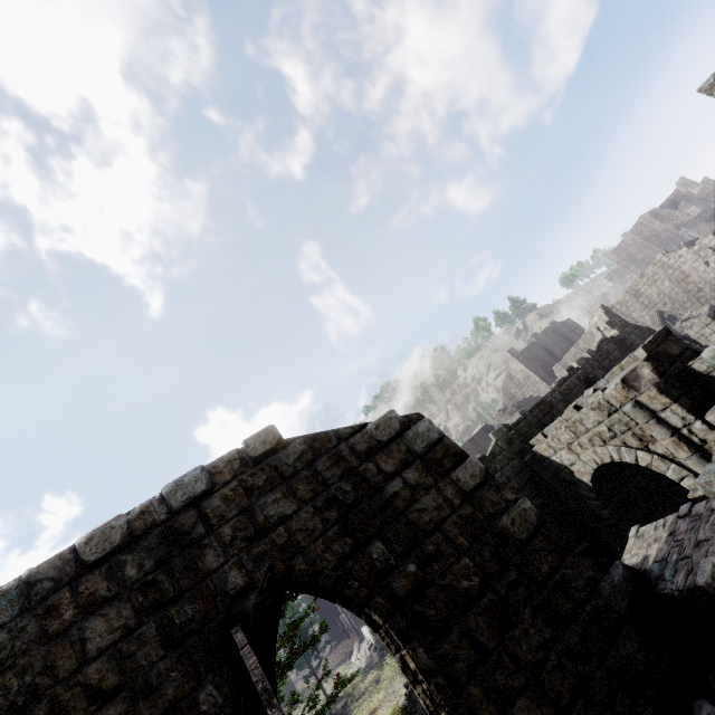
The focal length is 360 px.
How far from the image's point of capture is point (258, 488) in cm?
539

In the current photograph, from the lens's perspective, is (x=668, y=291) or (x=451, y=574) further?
(x=668, y=291)

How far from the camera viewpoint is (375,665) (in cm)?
2388

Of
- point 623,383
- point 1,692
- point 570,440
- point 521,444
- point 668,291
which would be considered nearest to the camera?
point 1,692

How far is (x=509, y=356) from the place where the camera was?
139 feet

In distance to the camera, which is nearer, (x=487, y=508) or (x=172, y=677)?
(x=172, y=677)

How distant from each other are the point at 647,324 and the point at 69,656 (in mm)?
37997

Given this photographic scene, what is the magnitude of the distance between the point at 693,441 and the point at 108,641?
11.1 metres

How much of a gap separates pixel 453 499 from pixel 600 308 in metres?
17.4

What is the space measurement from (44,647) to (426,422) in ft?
18.8

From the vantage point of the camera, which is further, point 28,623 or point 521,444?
point 521,444

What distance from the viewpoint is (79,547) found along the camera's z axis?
4.75 m

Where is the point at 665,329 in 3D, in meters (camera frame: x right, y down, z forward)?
(7.80, -0.72, 9.05)

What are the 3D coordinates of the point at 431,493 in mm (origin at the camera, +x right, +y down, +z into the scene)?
(1155, 2111, 5559)

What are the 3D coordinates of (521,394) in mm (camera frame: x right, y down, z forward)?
(20144, 4606, 44000)

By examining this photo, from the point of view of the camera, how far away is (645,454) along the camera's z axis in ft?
29.0

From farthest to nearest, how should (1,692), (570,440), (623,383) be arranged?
(570,440)
(623,383)
(1,692)

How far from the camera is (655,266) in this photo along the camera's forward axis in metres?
27.6

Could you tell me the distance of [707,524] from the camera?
14.6ft

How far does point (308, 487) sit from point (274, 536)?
2.65 ft

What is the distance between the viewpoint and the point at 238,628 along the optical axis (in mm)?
4082

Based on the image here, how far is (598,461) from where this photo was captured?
33.1 ft

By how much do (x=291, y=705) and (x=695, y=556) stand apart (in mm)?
12392
